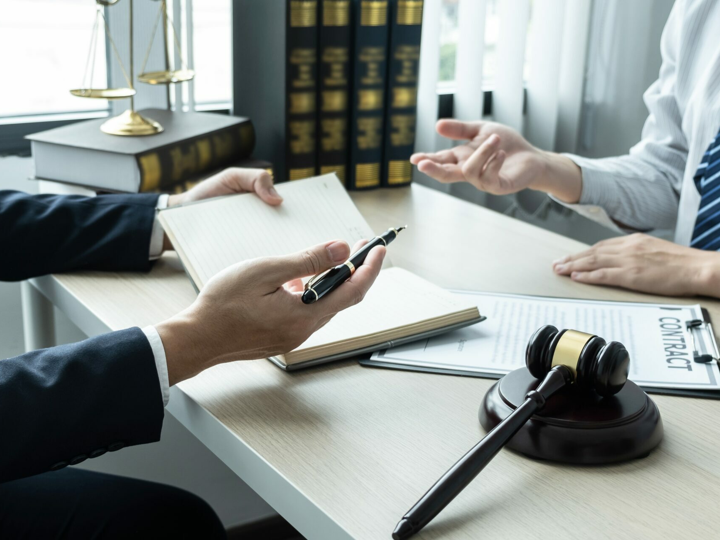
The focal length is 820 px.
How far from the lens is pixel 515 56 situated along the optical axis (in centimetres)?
185

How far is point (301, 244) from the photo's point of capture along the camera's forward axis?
1.08 meters

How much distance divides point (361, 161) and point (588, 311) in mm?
646

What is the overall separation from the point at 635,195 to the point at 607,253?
287 millimetres

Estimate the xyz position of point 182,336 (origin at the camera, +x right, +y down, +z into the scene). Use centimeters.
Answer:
(-16, 6, 76)

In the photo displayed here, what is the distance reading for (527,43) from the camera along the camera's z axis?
1.92m

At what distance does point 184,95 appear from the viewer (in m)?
1.63

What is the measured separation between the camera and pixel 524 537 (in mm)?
593

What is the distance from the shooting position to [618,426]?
69 centimetres

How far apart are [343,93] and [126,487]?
2.56 feet

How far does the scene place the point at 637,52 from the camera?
77.7 inches

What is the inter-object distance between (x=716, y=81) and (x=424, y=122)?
2.17 ft

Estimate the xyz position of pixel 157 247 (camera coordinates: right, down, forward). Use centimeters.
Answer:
(-27, -3, 111)

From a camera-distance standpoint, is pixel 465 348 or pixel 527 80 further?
pixel 527 80

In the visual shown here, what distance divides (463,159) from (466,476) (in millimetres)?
732

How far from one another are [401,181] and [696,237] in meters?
0.56

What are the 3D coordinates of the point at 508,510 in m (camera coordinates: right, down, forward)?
(0.11, 0.18, 0.62)

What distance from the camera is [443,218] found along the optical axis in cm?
141

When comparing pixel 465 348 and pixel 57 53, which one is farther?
pixel 57 53

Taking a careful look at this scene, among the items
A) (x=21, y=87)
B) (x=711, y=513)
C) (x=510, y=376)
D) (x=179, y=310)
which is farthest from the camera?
(x=21, y=87)

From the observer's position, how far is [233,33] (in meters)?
1.55

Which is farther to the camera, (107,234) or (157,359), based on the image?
(107,234)

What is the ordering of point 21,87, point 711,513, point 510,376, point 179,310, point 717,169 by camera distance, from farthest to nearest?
point 21,87 → point 717,169 → point 179,310 → point 510,376 → point 711,513
